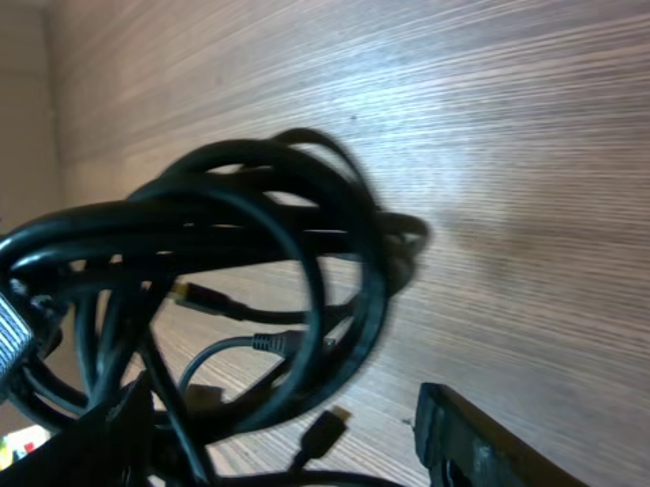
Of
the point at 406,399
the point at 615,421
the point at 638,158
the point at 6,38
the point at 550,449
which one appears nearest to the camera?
the point at 638,158

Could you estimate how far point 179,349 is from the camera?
0.548 m

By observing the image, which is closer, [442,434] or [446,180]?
[442,434]

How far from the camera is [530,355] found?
252mm

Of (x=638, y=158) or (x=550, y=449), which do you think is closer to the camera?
(x=638, y=158)

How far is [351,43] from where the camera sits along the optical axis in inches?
11.96

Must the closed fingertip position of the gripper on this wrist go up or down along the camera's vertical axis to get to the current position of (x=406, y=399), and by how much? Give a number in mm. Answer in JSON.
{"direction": "down", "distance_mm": 75}

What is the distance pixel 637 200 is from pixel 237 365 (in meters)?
0.371

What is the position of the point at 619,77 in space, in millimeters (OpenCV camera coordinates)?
(133, -75, 208)

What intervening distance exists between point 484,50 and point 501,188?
0.076 m

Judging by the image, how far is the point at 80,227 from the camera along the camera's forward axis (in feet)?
0.308

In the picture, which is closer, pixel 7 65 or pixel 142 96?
pixel 142 96

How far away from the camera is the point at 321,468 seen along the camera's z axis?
386 millimetres

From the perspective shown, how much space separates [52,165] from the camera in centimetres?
78.3

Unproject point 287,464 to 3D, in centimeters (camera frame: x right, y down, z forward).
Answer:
(-3.7, 21.4, 42.2)

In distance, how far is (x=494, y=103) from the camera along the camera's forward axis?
0.806 feet

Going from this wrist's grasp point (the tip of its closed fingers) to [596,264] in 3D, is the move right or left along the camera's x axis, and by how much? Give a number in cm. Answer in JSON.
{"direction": "right", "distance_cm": 14.0}

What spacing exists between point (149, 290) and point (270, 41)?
309mm

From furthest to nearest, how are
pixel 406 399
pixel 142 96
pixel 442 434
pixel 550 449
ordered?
1. pixel 142 96
2. pixel 406 399
3. pixel 550 449
4. pixel 442 434

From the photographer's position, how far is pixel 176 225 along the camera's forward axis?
0.101m

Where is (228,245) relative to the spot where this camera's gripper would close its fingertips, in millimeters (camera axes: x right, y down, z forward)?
(-16, -34, 10)

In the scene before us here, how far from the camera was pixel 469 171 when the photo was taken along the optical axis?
0.261 meters

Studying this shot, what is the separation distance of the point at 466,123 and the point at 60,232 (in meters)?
0.225

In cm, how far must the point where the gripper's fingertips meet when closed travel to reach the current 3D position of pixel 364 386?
25.8

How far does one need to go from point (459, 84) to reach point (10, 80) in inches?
31.64

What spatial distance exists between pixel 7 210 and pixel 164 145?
0.452 metres

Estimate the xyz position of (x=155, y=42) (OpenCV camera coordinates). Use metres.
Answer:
(-0.194, -0.230, 0.484)
